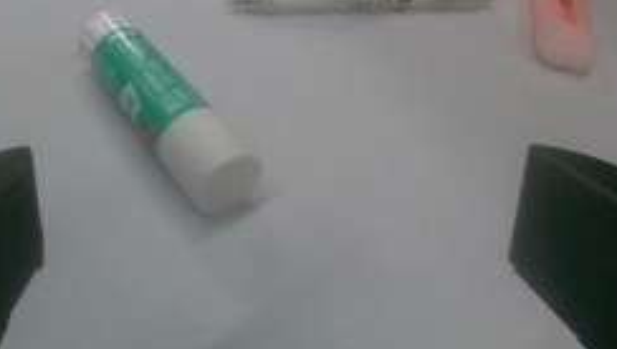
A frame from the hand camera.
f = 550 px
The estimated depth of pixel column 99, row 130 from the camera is 0.20 m.
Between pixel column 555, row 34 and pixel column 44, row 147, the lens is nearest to pixel column 44, row 147.
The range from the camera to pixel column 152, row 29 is 0.25 m.
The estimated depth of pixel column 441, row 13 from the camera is 0.30 m.
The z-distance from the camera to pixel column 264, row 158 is 0.21 m.
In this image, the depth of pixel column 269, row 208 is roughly 0.19 m.
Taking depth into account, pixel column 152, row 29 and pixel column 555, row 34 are 0.19 m apart.
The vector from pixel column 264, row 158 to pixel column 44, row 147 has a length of 0.08 m.
